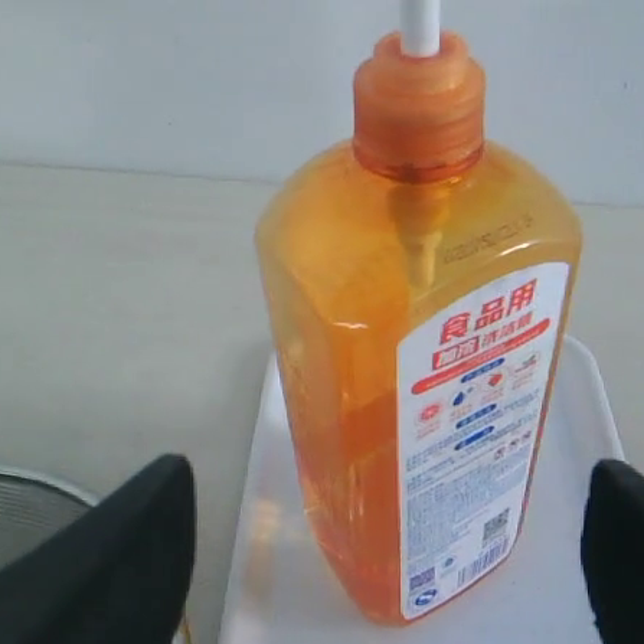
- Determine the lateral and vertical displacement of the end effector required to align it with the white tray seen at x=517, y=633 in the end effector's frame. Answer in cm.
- right by 5.3 cm and down by 16.9 cm
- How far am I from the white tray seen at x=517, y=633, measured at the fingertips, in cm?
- roughly 22.9 cm
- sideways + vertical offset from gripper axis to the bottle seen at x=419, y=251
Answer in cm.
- right by 0.6 cm and up by 2.3 cm
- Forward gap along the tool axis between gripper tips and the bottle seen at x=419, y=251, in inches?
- roughly 3.0 in
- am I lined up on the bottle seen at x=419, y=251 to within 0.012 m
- no
